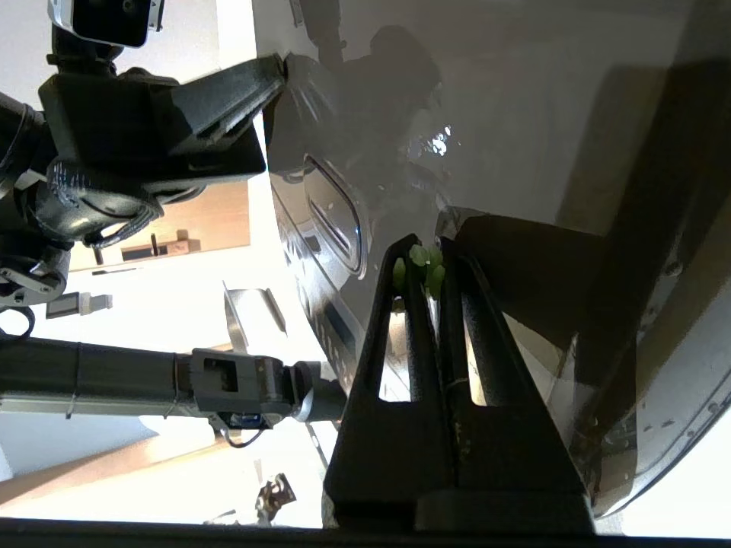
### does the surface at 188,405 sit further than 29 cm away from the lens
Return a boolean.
True

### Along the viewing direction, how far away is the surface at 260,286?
120.4 cm

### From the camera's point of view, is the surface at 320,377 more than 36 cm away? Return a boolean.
True

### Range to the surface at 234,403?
58.1 cm

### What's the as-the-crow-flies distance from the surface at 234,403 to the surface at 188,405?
5.1 cm

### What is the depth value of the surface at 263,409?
59.2 cm

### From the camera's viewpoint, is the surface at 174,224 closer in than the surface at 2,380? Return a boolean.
False

